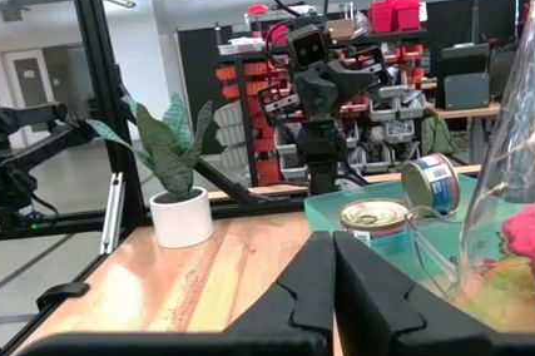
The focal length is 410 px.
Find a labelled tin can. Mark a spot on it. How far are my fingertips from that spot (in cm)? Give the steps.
Where the fingertips would meet: at (328, 248), depth ≈ 10.9 cm
Labelled tin can: at (431, 188), depth ≈ 49.5 cm
Forward = object depth - fingertip depth = 49.5 - 10.9 = 38.6 cm
Right of the fingertips ≈ 16.4 cm
Down from the fingertips ≈ -0.8 cm
Straight-line distance = √(forward² + right² + down²) = √(38.6² + 16.4² + (-0.8)²) = 41.9 cm
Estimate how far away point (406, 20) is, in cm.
224.5
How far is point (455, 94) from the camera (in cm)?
222.8
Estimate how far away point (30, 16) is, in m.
4.496
